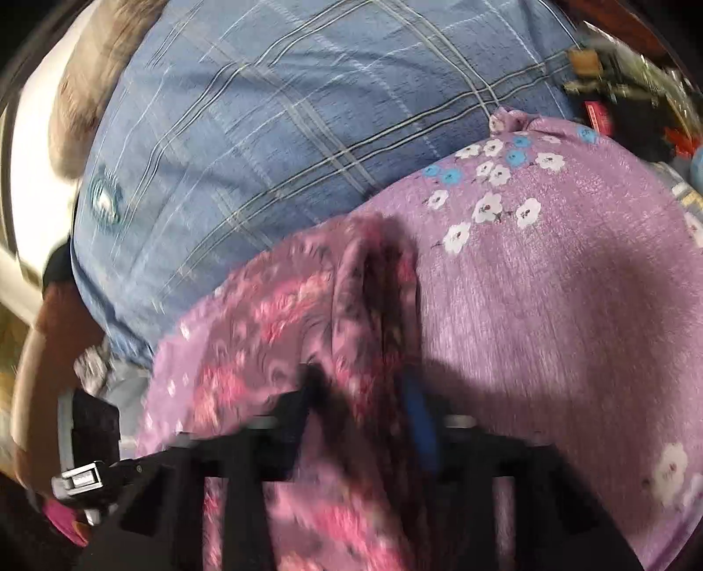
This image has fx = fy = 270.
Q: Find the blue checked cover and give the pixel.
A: (285, 131)
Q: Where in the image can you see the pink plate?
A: pink plate not visible
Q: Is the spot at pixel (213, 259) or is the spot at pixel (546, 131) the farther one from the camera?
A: the spot at pixel (213, 259)
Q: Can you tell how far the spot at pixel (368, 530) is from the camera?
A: 0.073 m
